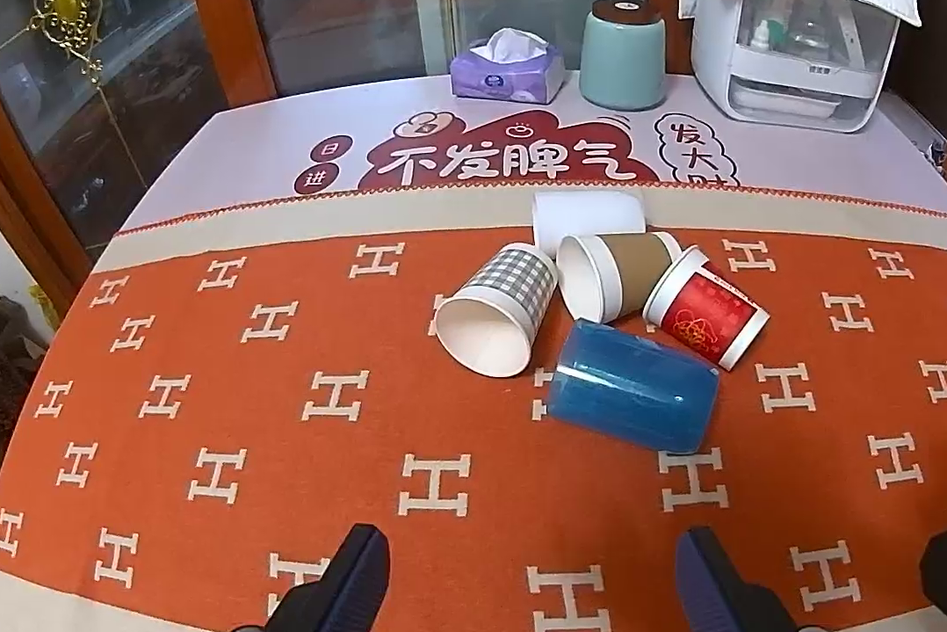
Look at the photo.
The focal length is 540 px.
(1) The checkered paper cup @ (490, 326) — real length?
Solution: Probably 10.6 cm.
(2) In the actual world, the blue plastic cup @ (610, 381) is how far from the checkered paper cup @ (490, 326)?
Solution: They're about 10.5 cm apart.
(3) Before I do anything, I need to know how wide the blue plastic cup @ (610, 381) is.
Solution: I'd put it at 6.7 cm.
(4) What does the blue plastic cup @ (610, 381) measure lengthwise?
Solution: I'd guess 10.6 cm.
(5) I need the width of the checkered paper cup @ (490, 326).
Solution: Maybe 6.3 cm.
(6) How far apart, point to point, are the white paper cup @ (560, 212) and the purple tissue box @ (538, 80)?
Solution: Just about 33.0 cm.
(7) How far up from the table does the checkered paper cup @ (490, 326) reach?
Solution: It's 7.1 cm tall.
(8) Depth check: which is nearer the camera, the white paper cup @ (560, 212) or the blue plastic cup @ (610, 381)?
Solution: The blue plastic cup is closer to the camera.
